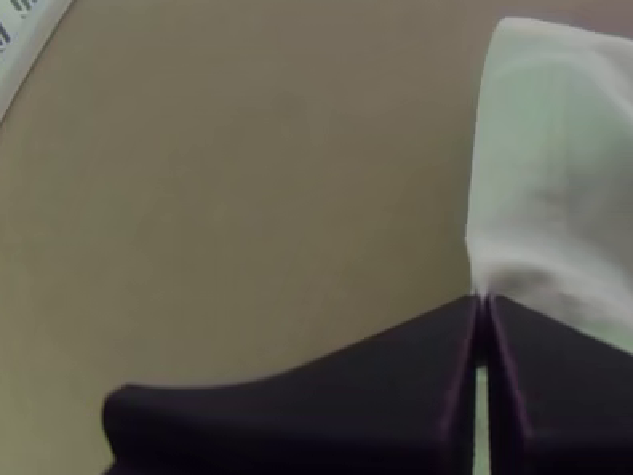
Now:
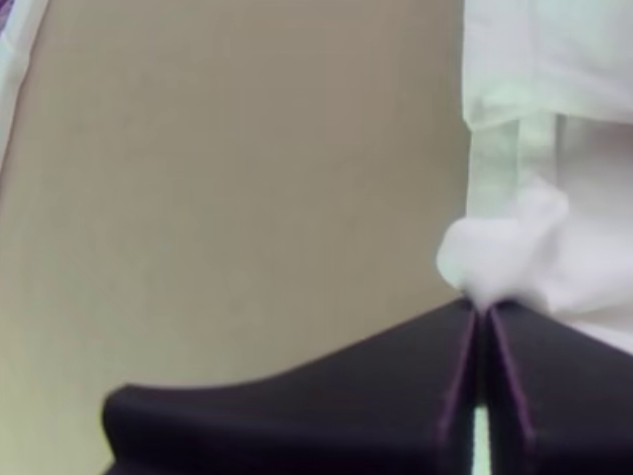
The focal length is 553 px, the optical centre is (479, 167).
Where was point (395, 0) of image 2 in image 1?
[363, 237]
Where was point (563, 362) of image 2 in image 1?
on the gripper
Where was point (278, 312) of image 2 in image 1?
out of view
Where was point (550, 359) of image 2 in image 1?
on the gripper
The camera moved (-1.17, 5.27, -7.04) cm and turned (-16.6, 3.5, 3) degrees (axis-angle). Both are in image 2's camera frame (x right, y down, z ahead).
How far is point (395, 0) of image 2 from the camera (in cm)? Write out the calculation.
Same point in image 1: (363, 237)
Lens distortion: too large to triangulate
Depth by eye ≈ 25.5 cm
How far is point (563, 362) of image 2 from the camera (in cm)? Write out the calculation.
Same point in image 1: it moves with the camera, so can't triangulate
Depth by eye ≈ 6.6 cm
